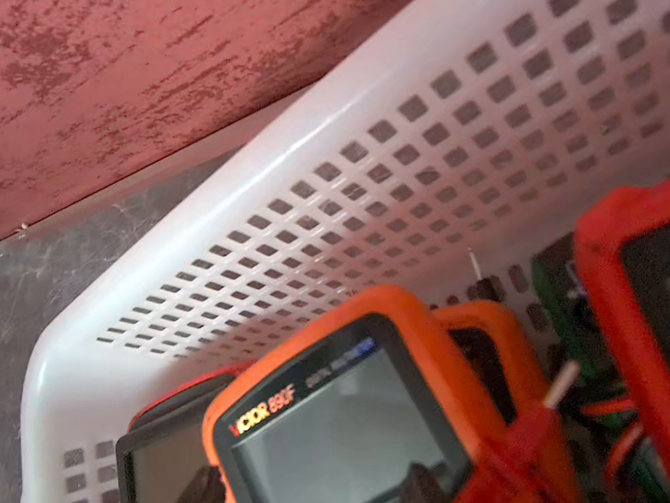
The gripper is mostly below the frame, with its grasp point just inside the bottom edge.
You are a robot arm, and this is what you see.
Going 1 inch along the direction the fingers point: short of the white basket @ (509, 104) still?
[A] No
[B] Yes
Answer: [B]
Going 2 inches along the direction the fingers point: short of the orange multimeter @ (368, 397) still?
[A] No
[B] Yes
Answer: [A]
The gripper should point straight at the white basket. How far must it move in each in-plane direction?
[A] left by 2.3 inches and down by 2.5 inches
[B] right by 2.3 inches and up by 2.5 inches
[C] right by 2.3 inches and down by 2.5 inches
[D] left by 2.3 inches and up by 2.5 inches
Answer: [B]
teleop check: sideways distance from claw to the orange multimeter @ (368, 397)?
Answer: right by 0.6 inches
